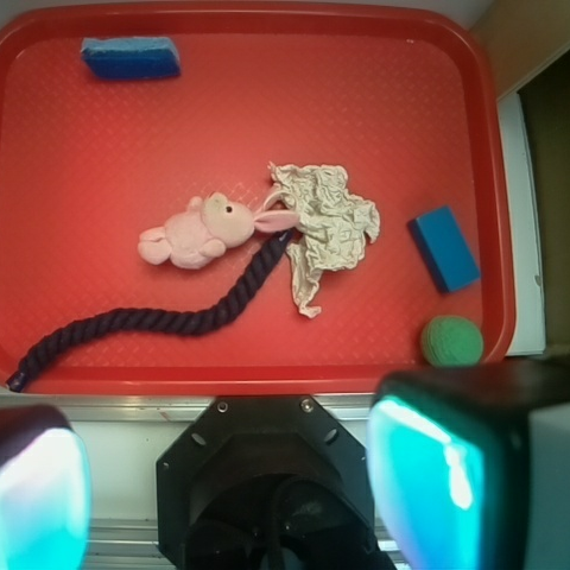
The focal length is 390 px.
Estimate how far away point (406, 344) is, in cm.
29.4
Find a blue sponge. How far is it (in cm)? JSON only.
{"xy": [130, 58], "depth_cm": 28.1}
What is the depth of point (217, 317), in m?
0.278
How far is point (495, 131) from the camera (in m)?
0.298
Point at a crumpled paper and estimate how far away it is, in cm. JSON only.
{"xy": [325, 225], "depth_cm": 26.6}
